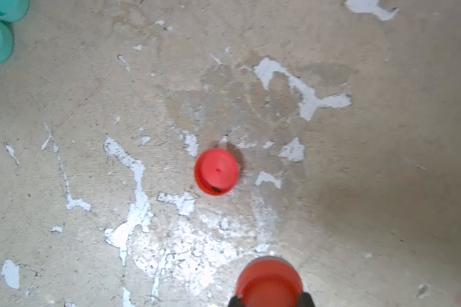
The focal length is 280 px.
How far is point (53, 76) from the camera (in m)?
0.17
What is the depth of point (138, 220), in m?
0.17
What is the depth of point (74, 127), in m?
0.17
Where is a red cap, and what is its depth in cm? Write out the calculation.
Position in the image: (216, 172)
Opposite edges: (194, 171), (238, 171)
Size in the image = 238 - 194 = 44 px
Actual size ~ 2.7 cm
Depth = focal length * actual size / size in the image = 280 * 2.7 / 44 = 17.2 cm
